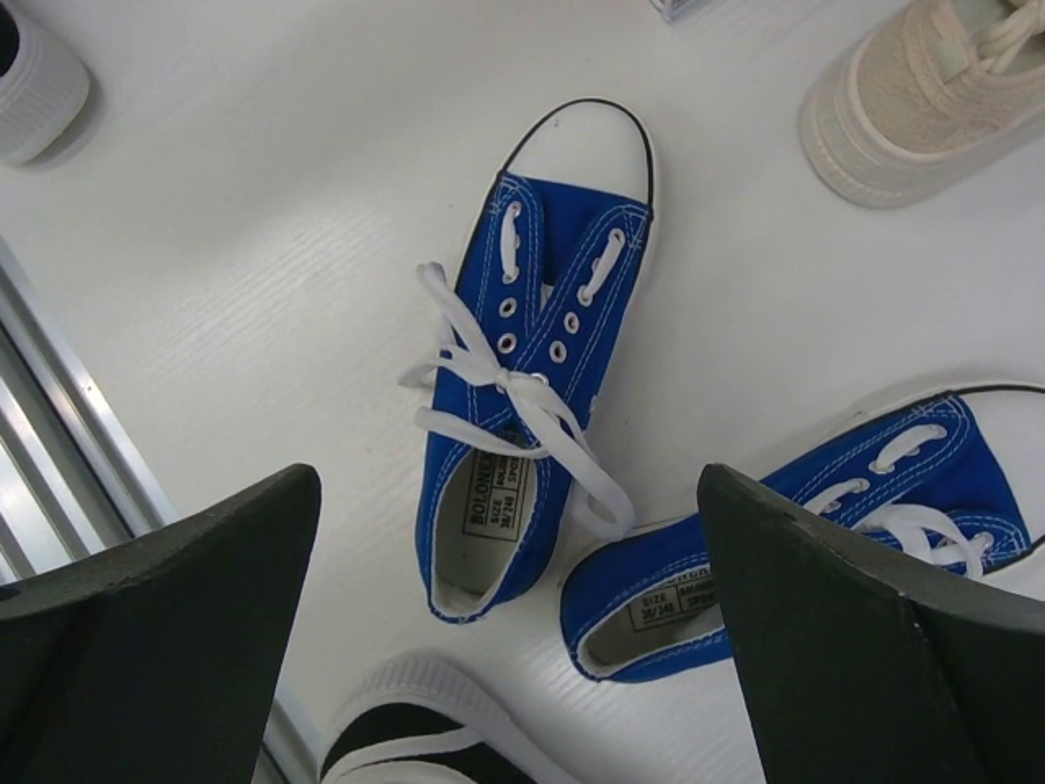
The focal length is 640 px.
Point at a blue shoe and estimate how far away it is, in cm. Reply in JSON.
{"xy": [534, 306], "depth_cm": 27.9}
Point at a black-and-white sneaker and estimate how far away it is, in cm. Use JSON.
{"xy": [418, 722], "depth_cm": 26.6}
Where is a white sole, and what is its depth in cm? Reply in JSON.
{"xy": [872, 172], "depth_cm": 30.2}
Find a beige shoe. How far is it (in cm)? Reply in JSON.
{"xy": [938, 93], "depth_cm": 25.9}
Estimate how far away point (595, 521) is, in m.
0.292
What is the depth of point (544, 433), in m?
0.249
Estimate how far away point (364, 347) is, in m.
0.340
